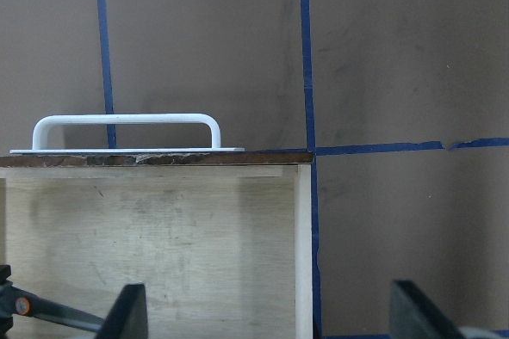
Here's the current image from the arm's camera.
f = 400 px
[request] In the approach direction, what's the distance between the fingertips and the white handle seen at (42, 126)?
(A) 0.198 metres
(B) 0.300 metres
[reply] A
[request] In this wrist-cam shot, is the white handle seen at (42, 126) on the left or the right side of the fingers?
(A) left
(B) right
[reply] A
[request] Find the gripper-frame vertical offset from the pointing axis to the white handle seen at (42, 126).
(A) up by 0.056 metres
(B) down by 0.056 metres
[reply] A
